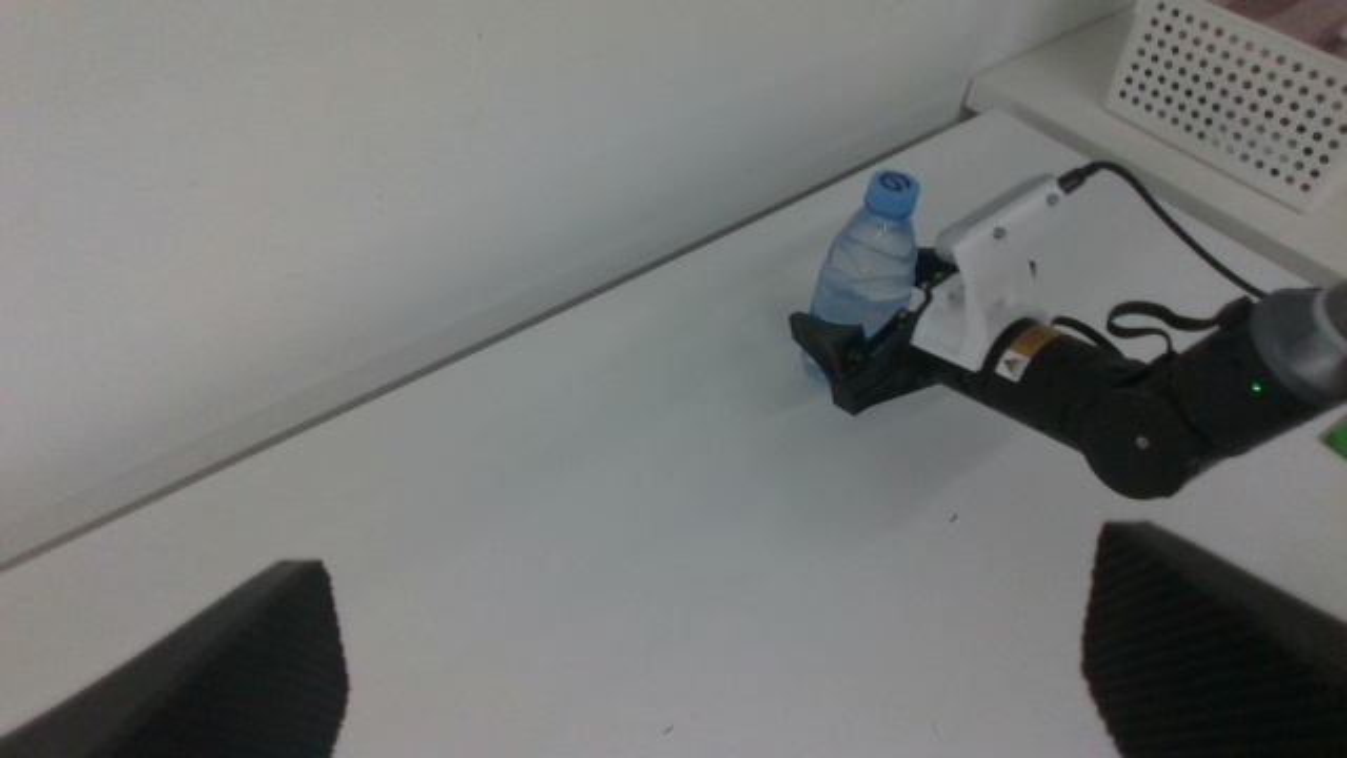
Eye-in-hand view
length (the bottle)	10 cm.
the bottle aperture needed	5 cm.
the bottle depth from viewpoint	62 cm.
